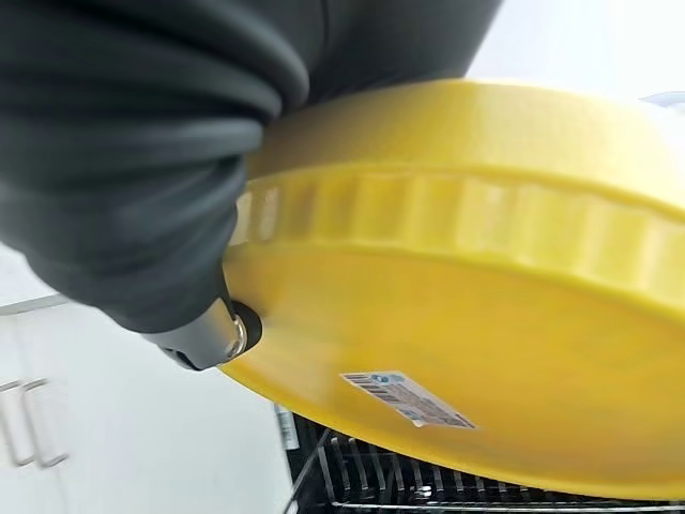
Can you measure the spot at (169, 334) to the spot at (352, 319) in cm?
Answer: about 5.4 cm
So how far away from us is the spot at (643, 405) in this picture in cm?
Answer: about 10.7 cm
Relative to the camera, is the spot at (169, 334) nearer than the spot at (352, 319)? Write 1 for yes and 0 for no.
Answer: 1
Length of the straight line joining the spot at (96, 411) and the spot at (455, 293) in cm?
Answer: about 61.3 cm
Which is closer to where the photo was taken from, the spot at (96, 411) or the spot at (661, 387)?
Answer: the spot at (661, 387)
